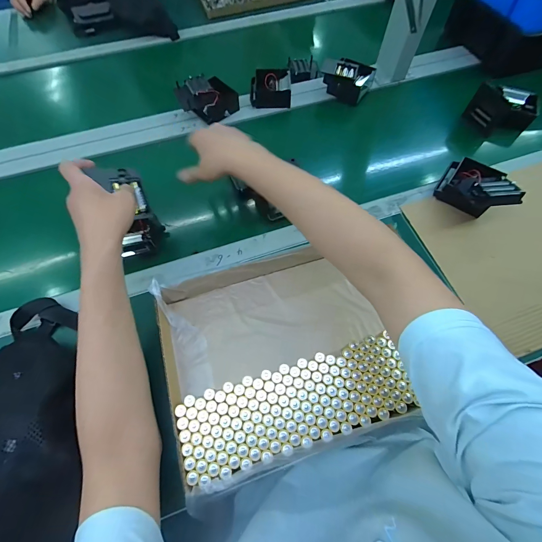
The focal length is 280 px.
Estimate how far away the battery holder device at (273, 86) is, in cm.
66.3
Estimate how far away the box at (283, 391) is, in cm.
39.3
